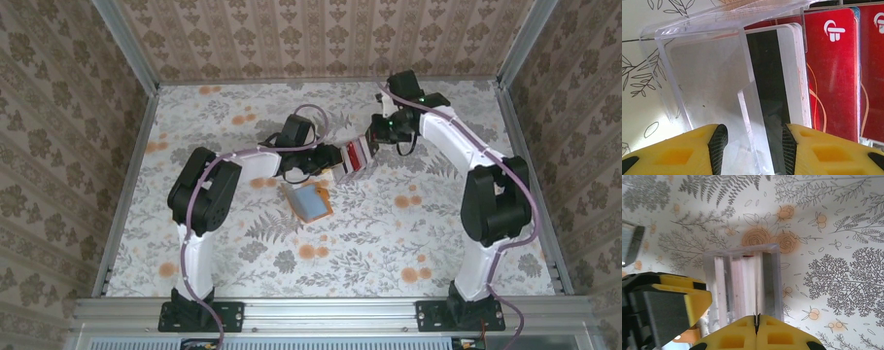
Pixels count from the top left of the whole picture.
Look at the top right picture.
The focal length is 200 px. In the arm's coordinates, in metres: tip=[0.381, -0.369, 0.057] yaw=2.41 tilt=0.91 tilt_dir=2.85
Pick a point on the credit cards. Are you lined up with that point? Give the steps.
Credit cards: at (841, 78)
Going straight down, the gripper lands at: (752, 132)
Offset right in the image: about 0.038 m
Offset up in the image: about 0.022 m
Image right, in the arm's axes = (cos(yaw), sin(yaw)) = (cos(2.41), sin(2.41)) = (-0.744, 0.668)
Image up, in the arm's axes = (-sin(yaw), cos(yaw)) = (-0.668, -0.744)
Move = offset right * image right + offset up * image up = 0.038 * (-0.744, 0.668) + 0.022 * (-0.668, -0.744) = (-0.043, 0.009) m
New position = tip + move = (0.381, -0.369) + (-0.043, 0.009) = (0.338, -0.360) m
Distance to move = sqrt((-0.043)^2 + 0.009^2) = 0.044 m
Lined up (within 0.02 m)? 0.044 >= 0.02, so no
